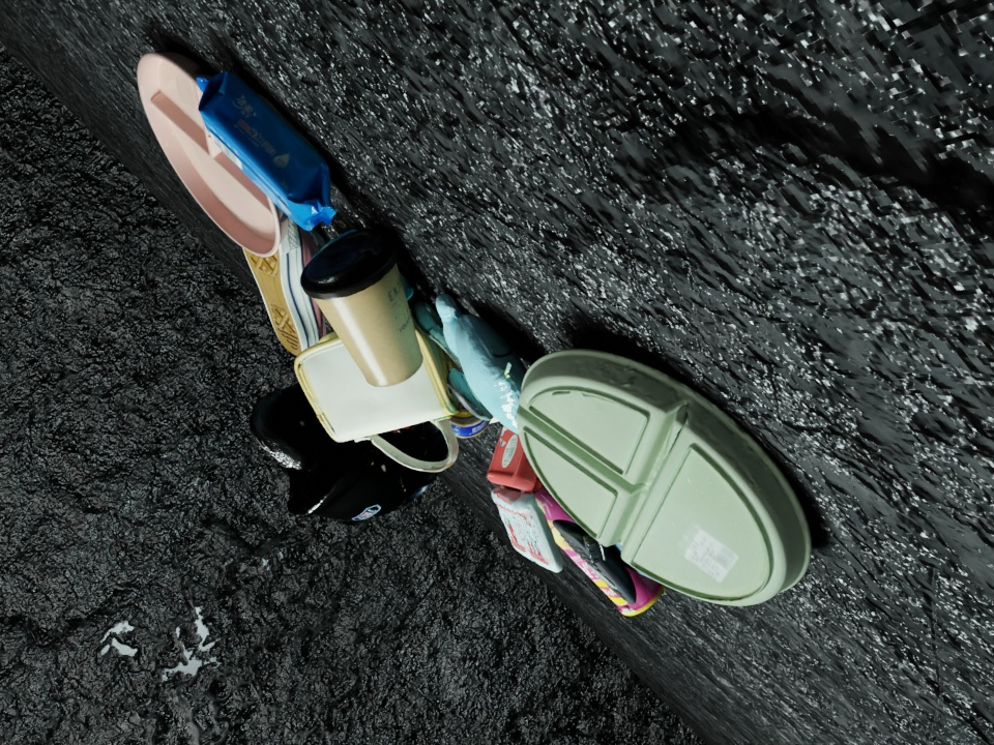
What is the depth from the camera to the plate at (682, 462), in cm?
65.0
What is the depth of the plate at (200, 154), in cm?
97.5
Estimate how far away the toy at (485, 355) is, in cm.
82.9
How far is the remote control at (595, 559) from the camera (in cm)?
88.6
